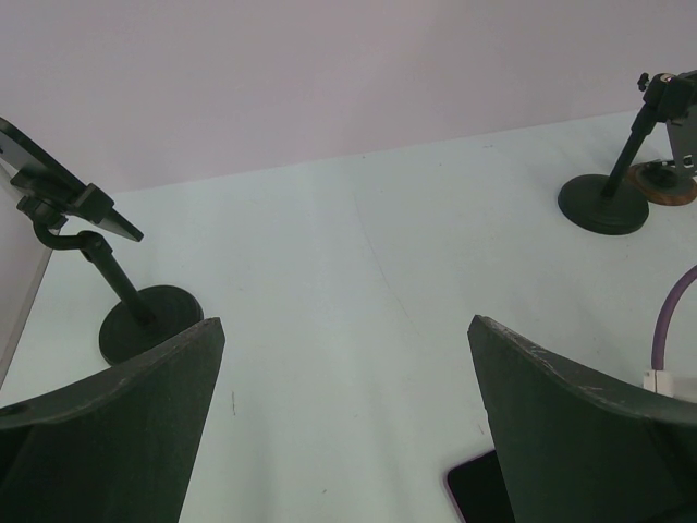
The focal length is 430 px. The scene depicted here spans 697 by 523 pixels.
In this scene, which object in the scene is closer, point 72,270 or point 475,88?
point 72,270

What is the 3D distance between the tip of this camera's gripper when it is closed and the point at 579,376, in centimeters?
7.8

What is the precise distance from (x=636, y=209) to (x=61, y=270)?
2.506 feet

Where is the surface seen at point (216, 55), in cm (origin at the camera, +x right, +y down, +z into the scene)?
(-17.4, -26.9, 54.1)

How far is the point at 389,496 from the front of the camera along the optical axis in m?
0.36

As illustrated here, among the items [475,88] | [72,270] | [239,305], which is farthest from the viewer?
[475,88]

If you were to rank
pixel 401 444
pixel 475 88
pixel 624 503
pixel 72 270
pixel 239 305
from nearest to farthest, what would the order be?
pixel 624 503 < pixel 401 444 < pixel 239 305 < pixel 72 270 < pixel 475 88

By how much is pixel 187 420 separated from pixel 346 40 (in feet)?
1.84

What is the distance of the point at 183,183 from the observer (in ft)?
2.19

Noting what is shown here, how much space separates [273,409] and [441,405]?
0.16m

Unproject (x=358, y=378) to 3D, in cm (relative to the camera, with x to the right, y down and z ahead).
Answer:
(0.7, 11.6, 43.3)

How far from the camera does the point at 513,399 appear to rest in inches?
4.33

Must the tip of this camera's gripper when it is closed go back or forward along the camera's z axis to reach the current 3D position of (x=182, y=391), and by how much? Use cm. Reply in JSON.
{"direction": "back", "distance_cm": 3.8}

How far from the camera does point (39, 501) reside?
0.06 m

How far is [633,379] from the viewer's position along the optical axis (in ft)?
1.37

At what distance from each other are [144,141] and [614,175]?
64.3cm

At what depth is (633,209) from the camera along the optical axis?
1.831 feet

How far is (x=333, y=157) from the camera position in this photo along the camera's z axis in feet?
2.27

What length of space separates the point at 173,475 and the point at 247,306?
40.2cm

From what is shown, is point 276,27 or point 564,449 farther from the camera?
point 276,27

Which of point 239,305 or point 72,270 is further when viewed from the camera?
point 72,270

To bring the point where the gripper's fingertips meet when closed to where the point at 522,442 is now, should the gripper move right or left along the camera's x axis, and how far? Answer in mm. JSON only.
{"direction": "right", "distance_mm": 44}

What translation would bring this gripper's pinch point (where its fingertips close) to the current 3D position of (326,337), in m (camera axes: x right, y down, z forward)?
(-0.027, 0.062, 0.318)

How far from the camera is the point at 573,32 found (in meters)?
0.61

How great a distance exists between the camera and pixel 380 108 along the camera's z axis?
0.64m

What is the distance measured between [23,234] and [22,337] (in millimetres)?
187

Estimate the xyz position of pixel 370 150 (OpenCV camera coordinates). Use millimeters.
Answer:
(30, -186, 696)
